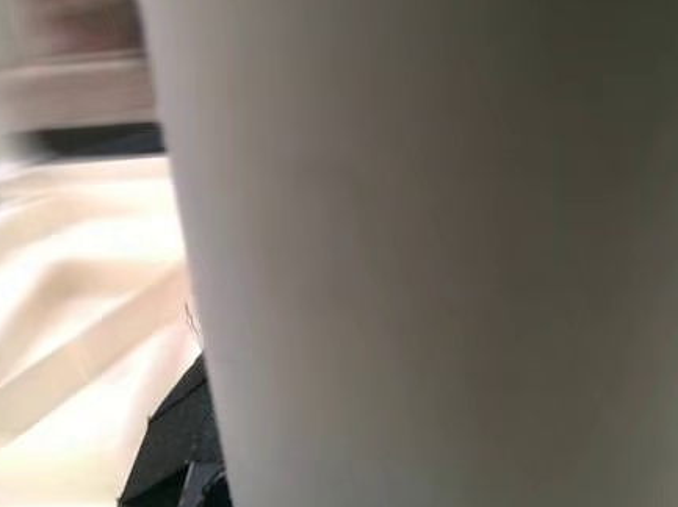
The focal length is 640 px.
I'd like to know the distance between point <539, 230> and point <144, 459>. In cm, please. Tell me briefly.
As the crow flies, point <539, 230> to point <144, 459> is 4.8 cm.
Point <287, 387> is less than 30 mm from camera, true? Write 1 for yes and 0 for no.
0
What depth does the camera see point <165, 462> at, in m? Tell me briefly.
Point <165, 462> has a depth from the camera of 0.068 m.
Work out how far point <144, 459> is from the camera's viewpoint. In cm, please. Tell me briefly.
Point <144, 459> lies at roughly 6.9 cm from the camera.
